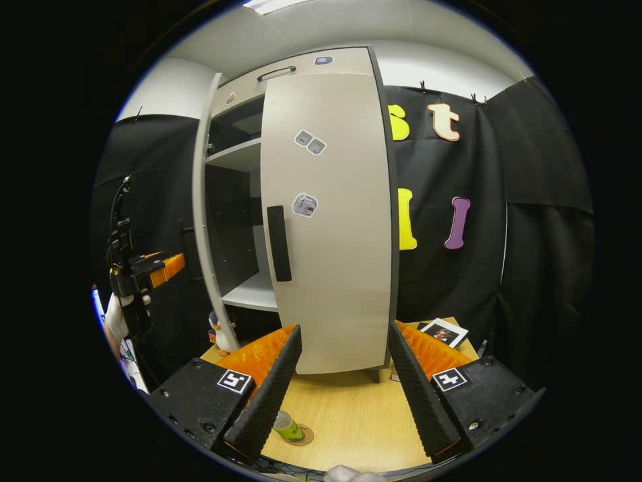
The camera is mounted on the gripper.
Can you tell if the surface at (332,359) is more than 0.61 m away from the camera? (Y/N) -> N
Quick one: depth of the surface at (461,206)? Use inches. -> approximately 32.1 in
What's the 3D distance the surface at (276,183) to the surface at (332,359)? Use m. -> approximately 0.487 m
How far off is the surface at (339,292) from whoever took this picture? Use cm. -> approximately 41.6 cm
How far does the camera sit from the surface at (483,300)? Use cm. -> approximately 83.8 cm
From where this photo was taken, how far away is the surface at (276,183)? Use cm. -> approximately 36.6 cm
